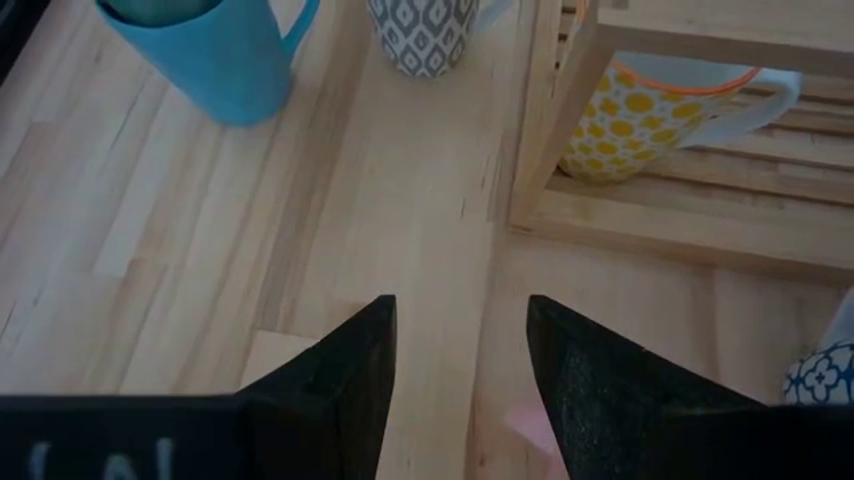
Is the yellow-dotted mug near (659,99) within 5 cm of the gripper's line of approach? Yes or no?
No

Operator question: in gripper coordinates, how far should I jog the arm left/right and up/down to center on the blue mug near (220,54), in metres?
The sideways and vertical offset from the gripper's axis to the blue mug near (220,54) is 0.128 m to the left and 0.074 m up.

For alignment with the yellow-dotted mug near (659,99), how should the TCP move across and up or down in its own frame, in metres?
The alignment correction needed for the yellow-dotted mug near (659,99) in the gripper frame is 0.089 m to the right and 0.051 m up.

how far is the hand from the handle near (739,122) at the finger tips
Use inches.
That's about 8.0 in.

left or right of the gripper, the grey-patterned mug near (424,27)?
Left, I think.

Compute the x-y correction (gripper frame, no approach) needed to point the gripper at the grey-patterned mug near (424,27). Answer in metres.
Move 0.014 m to the left and 0.092 m up.

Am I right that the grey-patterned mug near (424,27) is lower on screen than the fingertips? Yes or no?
No.

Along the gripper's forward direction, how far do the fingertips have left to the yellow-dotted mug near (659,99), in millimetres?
That'd be 99 mm.

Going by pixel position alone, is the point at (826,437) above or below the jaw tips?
In the picture, the point at (826,437) is below the jaw tips.

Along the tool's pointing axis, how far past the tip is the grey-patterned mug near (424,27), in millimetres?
Estimated 209 mm.

